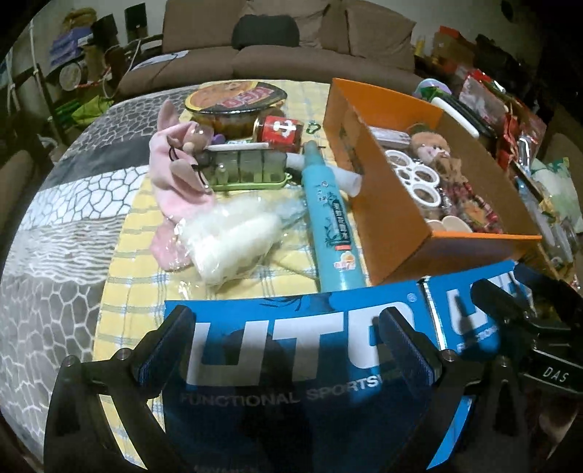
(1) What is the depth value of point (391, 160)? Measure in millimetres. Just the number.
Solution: 279
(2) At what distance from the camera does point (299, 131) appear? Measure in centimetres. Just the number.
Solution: 26.7
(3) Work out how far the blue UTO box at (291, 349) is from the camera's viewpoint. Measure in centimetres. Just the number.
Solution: 10.8
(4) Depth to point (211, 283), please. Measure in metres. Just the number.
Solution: 0.152
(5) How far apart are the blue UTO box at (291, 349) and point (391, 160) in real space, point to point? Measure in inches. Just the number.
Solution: 11.2
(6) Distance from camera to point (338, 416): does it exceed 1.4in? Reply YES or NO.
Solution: YES
